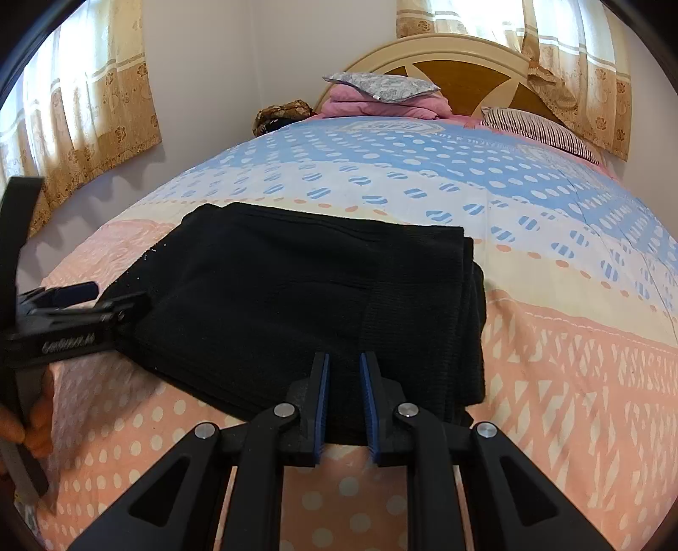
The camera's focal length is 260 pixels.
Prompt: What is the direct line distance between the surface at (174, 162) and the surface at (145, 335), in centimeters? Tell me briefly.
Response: 150 cm

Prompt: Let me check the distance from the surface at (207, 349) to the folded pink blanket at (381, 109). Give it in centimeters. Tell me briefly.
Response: My estimate is 113 cm.

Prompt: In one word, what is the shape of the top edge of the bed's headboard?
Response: Arched

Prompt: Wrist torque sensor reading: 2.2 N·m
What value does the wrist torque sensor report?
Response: The wrist torque sensor reports 2.2 N·m.

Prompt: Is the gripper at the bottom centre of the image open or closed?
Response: The gripper is slightly open, with a gap between its two fingertips.

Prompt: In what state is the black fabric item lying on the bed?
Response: The black fabric item is folded.

